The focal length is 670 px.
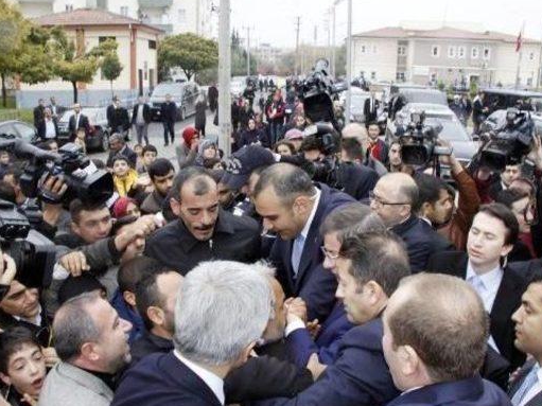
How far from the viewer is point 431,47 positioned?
79165 millimetres

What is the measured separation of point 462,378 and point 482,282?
6.41 feet

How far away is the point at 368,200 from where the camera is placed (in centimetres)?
540

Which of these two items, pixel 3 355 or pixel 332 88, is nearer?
pixel 3 355

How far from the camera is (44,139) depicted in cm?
1535

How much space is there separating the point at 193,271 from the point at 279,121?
607 inches

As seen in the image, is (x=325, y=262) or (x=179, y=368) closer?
(x=179, y=368)

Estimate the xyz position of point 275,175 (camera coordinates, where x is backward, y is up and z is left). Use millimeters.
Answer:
(-3757, 155, -24)

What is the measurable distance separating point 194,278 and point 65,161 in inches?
74.8

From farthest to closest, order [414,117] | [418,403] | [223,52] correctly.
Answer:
[223,52] → [414,117] → [418,403]

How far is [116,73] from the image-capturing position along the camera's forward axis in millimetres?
36079

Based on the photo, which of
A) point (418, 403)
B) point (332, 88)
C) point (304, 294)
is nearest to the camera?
point (418, 403)

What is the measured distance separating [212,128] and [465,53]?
201 feet

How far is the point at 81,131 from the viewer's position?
14.9 metres

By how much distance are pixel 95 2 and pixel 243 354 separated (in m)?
61.1

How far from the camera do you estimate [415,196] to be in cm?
441

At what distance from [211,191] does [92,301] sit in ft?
4.38

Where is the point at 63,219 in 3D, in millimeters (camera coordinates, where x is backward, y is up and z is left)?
(-5303, -136, 1659)

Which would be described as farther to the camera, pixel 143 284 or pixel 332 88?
pixel 332 88

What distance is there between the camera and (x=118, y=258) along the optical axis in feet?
13.1

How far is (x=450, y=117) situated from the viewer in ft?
55.5

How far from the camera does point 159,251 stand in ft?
13.5

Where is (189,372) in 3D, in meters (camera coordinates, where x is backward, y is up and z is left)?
(-2.20, -0.56, 0.27)
